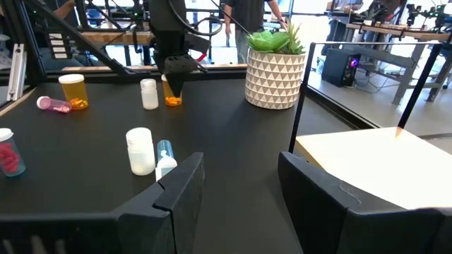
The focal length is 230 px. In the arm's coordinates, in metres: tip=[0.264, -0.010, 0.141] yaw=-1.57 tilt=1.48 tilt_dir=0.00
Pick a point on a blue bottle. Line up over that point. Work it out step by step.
Blue bottle: at (164, 161)
Spot straight below the gripper: below the image
Gap right in the image ≈ -0.082 m
Gap up in the image ≈ 0.148 m
Image right, in the arm's axes = (cos(yaw), sin(yaw)) = (cos(-1.57), sin(-1.57)) = (0.001, -1.000)
Image up, in the arm's axes = (-sin(yaw), cos(yaw)) = (1.000, 0.001)
Move = gap right × image right + gap up × image up = -0.082 × (0.001, -1.000) + 0.148 × (1.000, 0.001) = (0.148, 0.082) m
Goal = tip + move = (0.264, -0.010) + (0.148, 0.082) = (0.412, 0.072) m
Distance to move = √(0.148² + 0.082²) = 0.169 m
Already lined up (within 0.02 m)? 0.169 ≥ 0.02, so no
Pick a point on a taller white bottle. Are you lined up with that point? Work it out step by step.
Taller white bottle: at (141, 149)
Spot straight below the gripper: below the image
Gap right in the image ≈ -0.116 m
Gap up in the image ≈ 0.164 m
Image right, in the arm's axes = (cos(yaw), sin(yaw)) = (cos(-1.57), sin(-1.57)) = (0.001, -1.000)
Image up, in the arm's axes = (-sin(yaw), cos(yaw)) = (1.000, 0.001)
Move = gap right × image right + gap up × image up = -0.116 × (0.001, -1.000) + 0.164 × (1.000, 0.001) = (0.164, 0.116) m
Goal = tip + move = (0.264, -0.010) + (0.164, 0.116) = (0.428, 0.106) m
Distance to move = √(0.164² + 0.116²) = 0.201 m
Lined up (within 0.02 m)? 0.201 ≥ 0.02, so no
